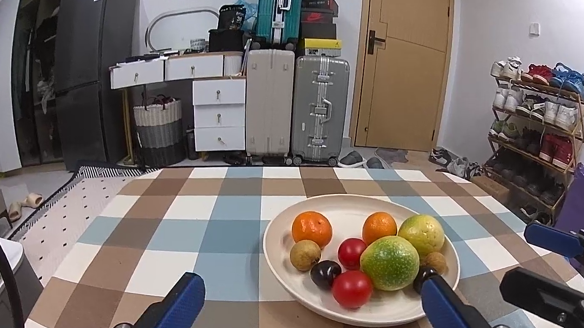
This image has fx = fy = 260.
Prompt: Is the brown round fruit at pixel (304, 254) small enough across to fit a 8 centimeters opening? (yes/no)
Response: yes

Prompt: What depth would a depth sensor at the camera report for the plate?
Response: 39.0 centimeters

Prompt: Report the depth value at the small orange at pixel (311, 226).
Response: 30.2 centimeters

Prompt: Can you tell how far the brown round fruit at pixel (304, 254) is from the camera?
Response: 26.8 centimeters

